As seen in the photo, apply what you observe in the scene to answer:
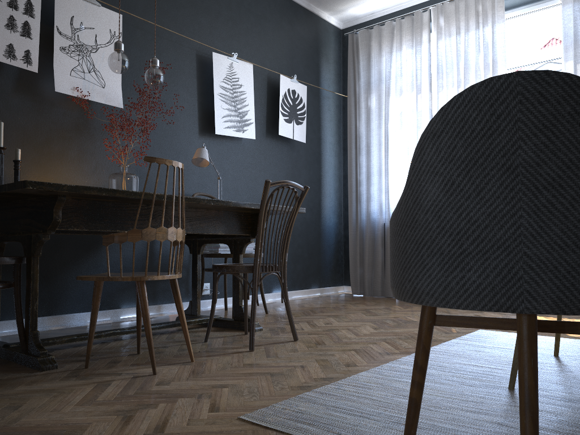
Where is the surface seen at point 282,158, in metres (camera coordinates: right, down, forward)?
(-0.07, -0.64, 4.79)

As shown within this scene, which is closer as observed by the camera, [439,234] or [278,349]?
[439,234]

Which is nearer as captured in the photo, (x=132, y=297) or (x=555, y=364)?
(x=555, y=364)

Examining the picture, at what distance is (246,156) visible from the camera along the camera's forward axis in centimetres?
441

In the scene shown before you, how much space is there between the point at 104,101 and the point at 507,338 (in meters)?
2.80

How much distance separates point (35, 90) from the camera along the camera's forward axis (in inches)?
119

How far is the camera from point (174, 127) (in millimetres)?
3809

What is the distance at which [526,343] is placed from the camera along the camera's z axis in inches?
38.9

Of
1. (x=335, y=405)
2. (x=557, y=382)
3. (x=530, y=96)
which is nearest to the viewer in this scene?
(x=530, y=96)

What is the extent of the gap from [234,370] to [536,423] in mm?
1260

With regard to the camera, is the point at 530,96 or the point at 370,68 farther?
the point at 370,68

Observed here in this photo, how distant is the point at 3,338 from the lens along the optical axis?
270 cm

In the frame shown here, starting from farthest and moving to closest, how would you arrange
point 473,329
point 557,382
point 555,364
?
point 473,329, point 555,364, point 557,382

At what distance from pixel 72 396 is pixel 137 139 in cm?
227

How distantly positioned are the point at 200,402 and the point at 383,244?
370 centimetres

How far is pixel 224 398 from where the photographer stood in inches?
63.6

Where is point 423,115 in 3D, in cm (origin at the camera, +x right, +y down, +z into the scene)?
(128, -106, 483)

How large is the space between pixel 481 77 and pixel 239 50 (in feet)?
7.06

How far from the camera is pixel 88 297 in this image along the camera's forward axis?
324cm

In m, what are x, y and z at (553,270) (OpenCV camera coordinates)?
(0.49, 0.08, 0.94)

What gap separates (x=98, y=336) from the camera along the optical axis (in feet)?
8.28

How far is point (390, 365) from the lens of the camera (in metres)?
2.06

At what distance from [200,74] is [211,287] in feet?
5.62
